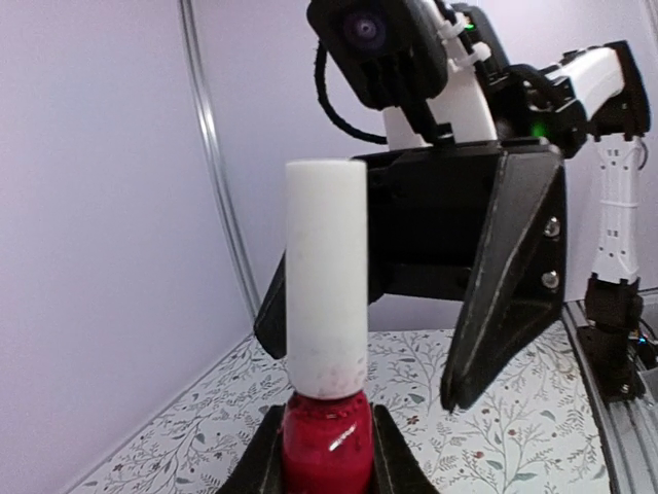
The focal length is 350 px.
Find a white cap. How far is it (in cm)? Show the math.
Pixel: (327, 203)
Edge pixels: (286, 279), (367, 279)
Apparent span = 367 - 286 = 81 px
Actual span ≈ 1.4 cm
Depth = focal length × actual span / apparent span = 350 × 1.4 / 81 = 6.0 cm
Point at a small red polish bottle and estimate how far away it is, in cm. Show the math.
Pixel: (327, 419)
Edge pixels: (287, 327), (366, 327)
Apparent span = 366 - 287 = 79 px
Actual span ≈ 1.5 cm
Depth = focal length × actual span / apparent span = 350 × 1.5 / 79 = 6.6 cm
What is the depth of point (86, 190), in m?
0.517
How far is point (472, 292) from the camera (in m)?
0.081
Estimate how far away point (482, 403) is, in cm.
43.3
